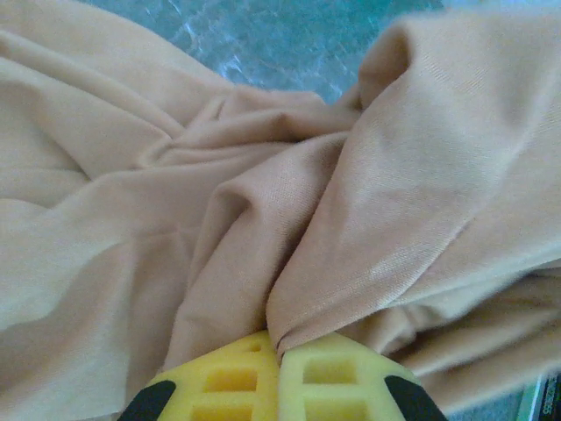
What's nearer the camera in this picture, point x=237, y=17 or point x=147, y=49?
point x=147, y=49
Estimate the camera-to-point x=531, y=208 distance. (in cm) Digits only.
7.3
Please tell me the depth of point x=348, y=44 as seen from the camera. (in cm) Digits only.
28.4
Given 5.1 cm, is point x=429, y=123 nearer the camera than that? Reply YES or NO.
NO
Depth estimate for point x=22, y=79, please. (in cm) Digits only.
11.8
